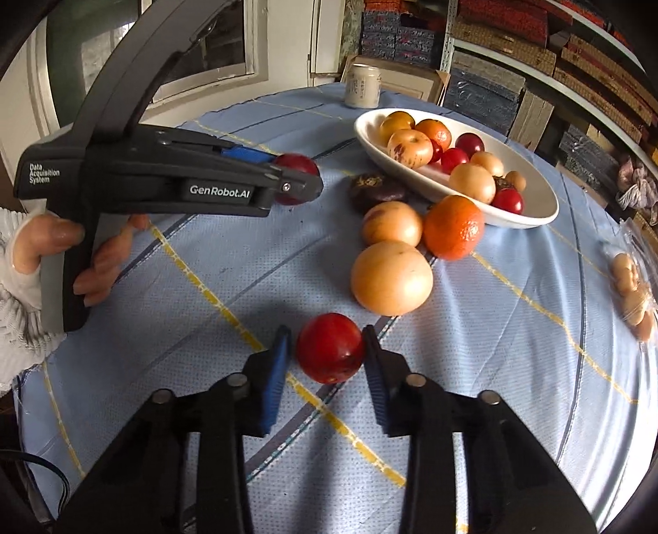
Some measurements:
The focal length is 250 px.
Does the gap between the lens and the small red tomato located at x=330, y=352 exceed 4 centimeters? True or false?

true

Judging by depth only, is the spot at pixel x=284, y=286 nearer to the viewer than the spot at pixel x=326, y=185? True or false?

true

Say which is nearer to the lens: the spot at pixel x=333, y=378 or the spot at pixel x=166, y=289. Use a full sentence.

Of the spot at pixel x=166, y=289 and the spot at pixel x=333, y=378, the one nearer the lens is the spot at pixel x=333, y=378.

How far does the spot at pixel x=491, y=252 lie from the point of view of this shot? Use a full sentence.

By my estimate, the spot at pixel x=491, y=252 is 17.8 centimeters from the camera.

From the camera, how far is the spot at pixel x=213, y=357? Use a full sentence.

The z-distance from the camera to the spot at pixel x=213, y=357 is 12.1 centimeters.

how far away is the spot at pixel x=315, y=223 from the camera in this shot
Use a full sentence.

From the lens, the spot at pixel x=315, y=223 is about 18.9 centimeters away.

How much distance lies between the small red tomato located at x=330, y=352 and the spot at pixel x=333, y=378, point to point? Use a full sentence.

The estimated distance from the spot at pixel x=333, y=378 to the small red tomato located at x=330, y=352 is 1.4 centimeters.

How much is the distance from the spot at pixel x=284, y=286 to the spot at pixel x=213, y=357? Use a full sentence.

The 3D distance between the spot at pixel x=284, y=286 and the spot at pixel x=213, y=357 comes to 6.0 centimeters.

